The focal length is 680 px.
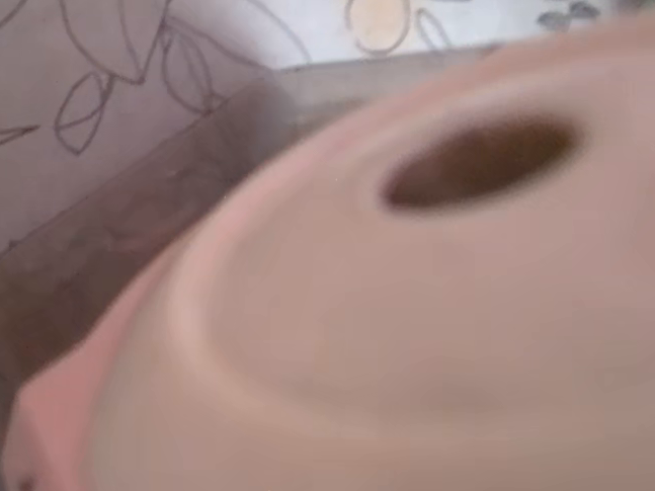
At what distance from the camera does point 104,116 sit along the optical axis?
87mm

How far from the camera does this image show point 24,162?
0.269 feet

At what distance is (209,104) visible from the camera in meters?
0.096

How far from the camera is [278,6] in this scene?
100 millimetres
